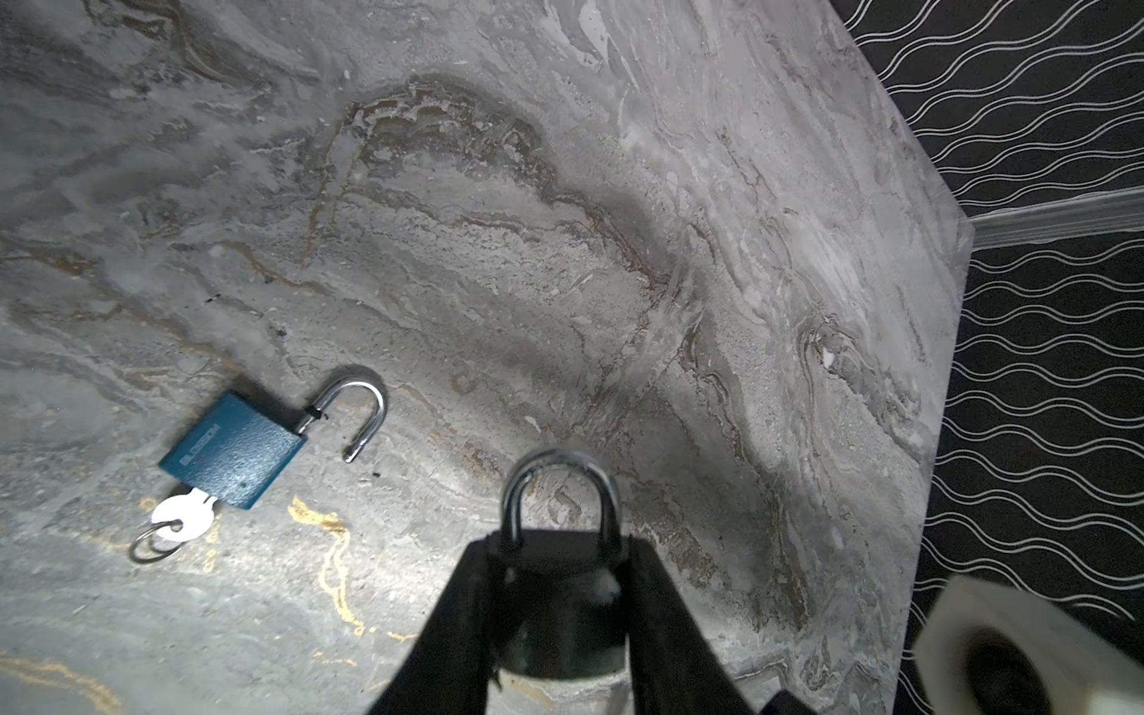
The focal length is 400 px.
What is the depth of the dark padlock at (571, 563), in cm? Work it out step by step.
Actual span ~ 2.8 cm
Edge pixels: (490, 563), (624, 563)
Span in the image = 624 - 490 = 134 px
Depth = focal length * actual span / span in the image = 400 * 2.8 / 134 = 8.4 cm
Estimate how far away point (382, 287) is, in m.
0.21
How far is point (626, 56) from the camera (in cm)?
28.1
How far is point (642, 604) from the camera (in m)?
0.07
